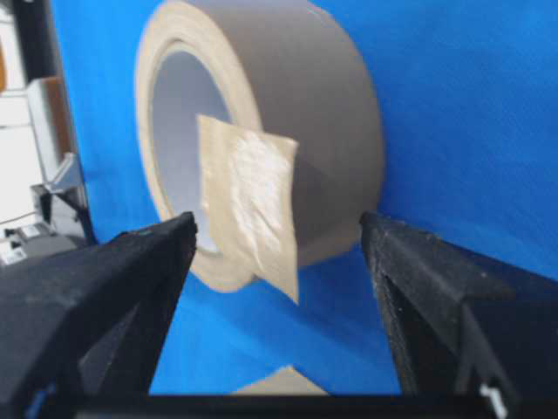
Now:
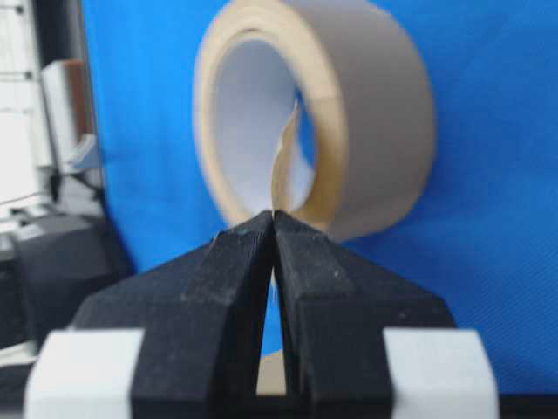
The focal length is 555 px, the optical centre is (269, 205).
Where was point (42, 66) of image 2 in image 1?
[26, 83]
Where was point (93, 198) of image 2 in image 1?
[76, 219]
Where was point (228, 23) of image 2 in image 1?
[155, 34]
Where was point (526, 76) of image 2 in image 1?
[471, 77]
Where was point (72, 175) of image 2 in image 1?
[58, 195]
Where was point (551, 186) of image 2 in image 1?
[507, 203]
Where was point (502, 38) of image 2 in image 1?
[443, 35]
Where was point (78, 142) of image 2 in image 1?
[60, 161]
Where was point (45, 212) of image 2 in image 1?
[38, 232]
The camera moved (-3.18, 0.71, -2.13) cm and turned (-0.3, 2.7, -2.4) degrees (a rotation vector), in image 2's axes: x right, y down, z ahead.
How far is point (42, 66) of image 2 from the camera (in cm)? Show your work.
In image 1: (26, 83)
Lens distortion: small
Without the rotation = (26, 83) rotated by (0.3, -2.7, 2.4) degrees = (-1, 66)
Parallax in x = -1 − 42 = -43 px
Pixels from centre = -1 − 269 = -270 px
Depth = (focal length × move right − pixels from centre × move ahead) ÷ parallax = (555 × (-3.18) − (-270) × (-2.13)) ÷ (-43) = (-1764.9 − 575.1) ÷ (-43) = -2340 ÷ (-43) = 54.4 cm
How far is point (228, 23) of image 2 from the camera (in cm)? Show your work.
In image 1: (155, 34)
Lens distortion: small
Without the rotation = (155, 34) rotated by (0.3, -2.7, 2.4) degrees = (135, 24)
Parallax in x = 135 − 228 = -93 px
Pixels from centre = 135 − 269 = -134 px
Depth = (focal length × move right − pixels from centre × move ahead) ÷ parallax = (555 × (-3.18) − (-134) × (-2.13)) ÷ (-93) = (-1764.9 − 285.42) ÷ (-93) = -2050.32 ÷ (-93) = 22.0 cm
